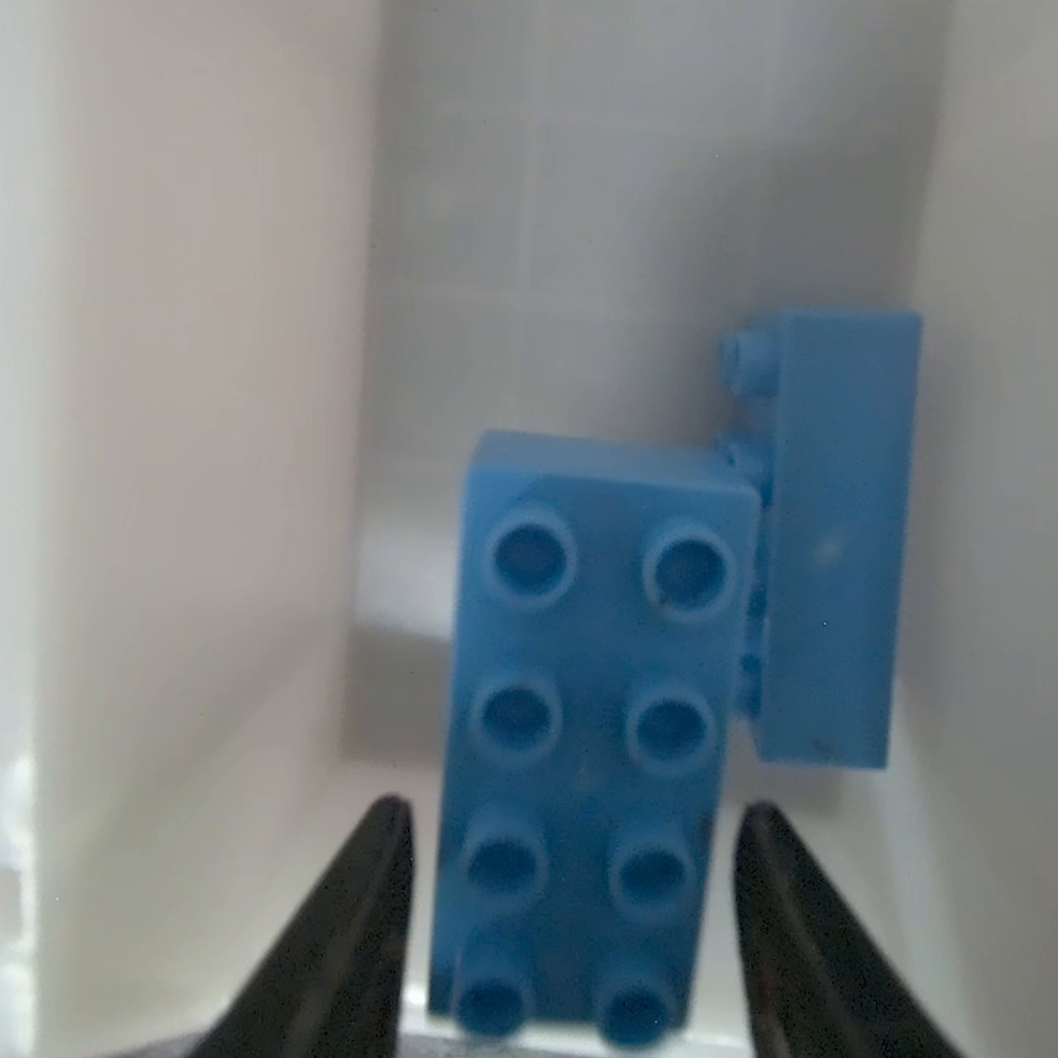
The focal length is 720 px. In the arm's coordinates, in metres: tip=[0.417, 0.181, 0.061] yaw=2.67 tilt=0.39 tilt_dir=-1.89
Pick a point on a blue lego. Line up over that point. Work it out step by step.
Blue lego: at (819, 372)
Where the gripper would land: (595, 834)
Gap right in the image ≈ 0.030 m
Gap up in the image ≈ 0.057 m
Image right, in the arm's axes = (cos(yaw), sin(yaw)) = (cos(2.67), sin(2.67)) = (-0.891, 0.454)
Image up, in the arm's axes = (-sin(yaw), cos(yaw)) = (-0.454, -0.891)
Move = gap right × image right + gap up × image up = 0.030 × (-0.891, 0.454) + 0.057 × (-0.454, -0.891) = (-0.053, -0.037) m
New position = tip + move = (0.417, 0.181) + (-0.053, -0.037) = (0.364, 0.144) m
Distance to move = √((-0.053)² + (-0.037)²) = 0.065 m
Already lined up (within 0.02 m)? 0.065 ≥ 0.02, so no
